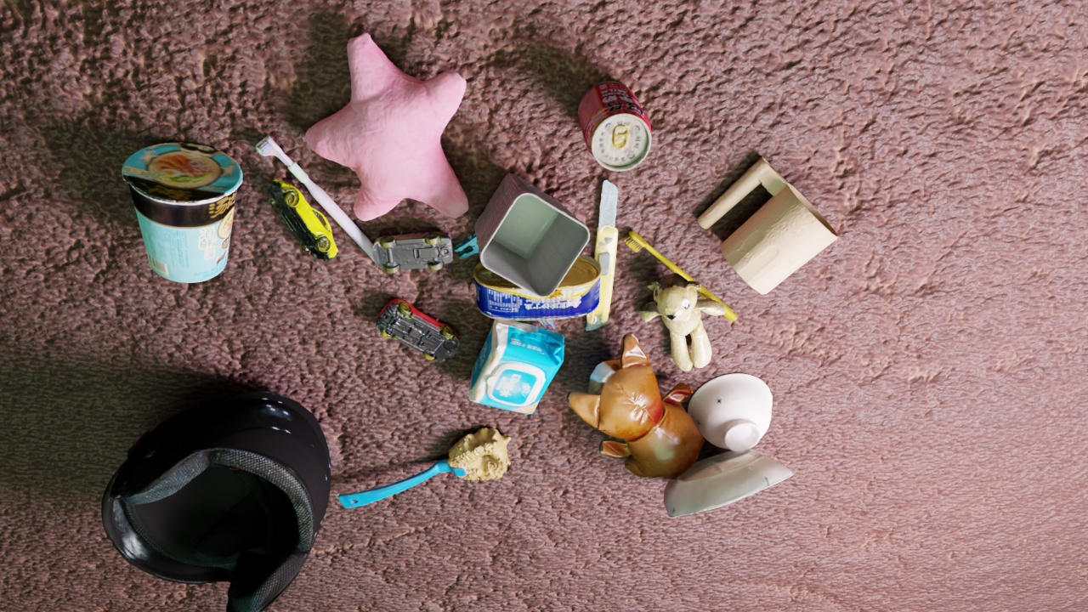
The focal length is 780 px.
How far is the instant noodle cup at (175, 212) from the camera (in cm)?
82.4
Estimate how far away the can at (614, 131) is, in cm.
79.7
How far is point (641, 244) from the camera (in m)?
0.94
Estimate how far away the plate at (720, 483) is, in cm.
102.4
